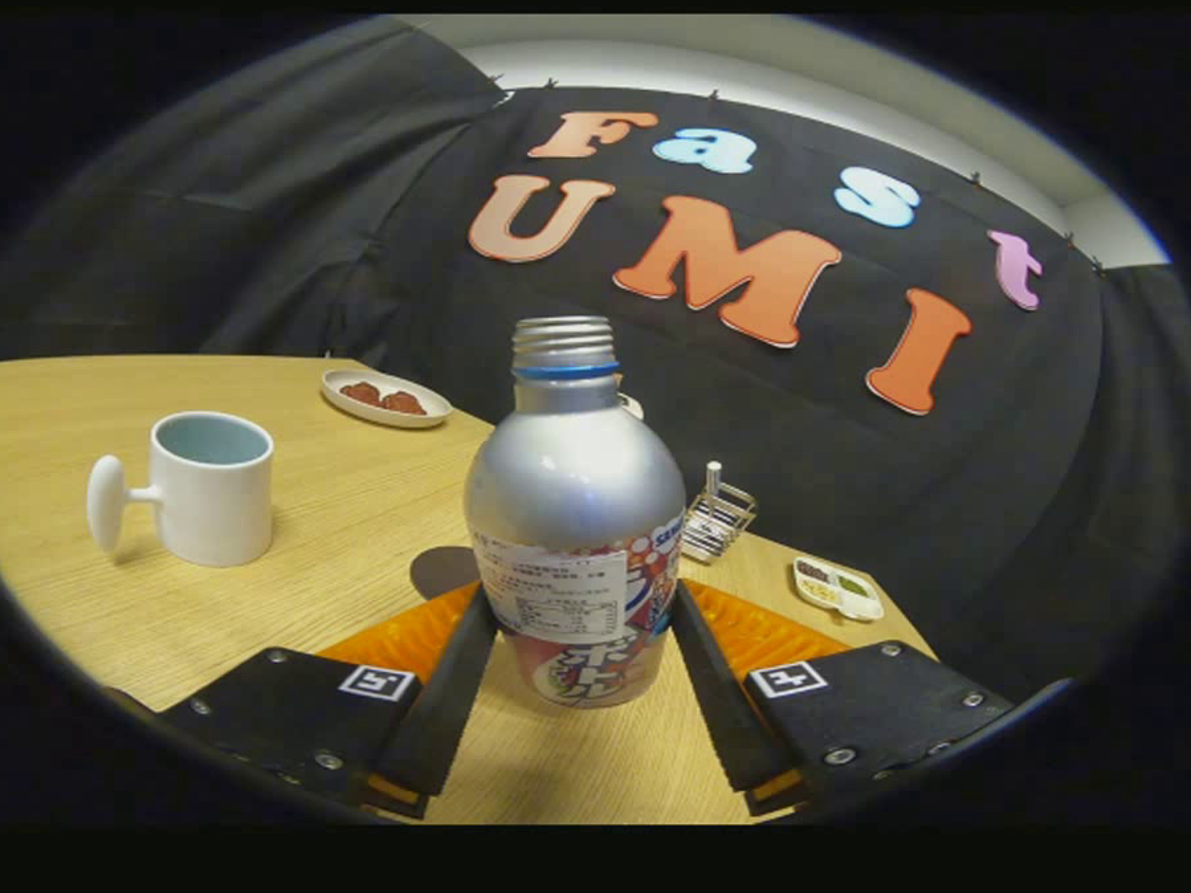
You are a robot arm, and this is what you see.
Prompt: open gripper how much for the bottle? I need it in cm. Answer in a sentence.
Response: Measured across, the bottle comes to 5.9 centimeters.

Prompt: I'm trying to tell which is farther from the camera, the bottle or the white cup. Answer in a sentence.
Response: Seen from the camera, of the bottle and the white cup the further one is the white cup.

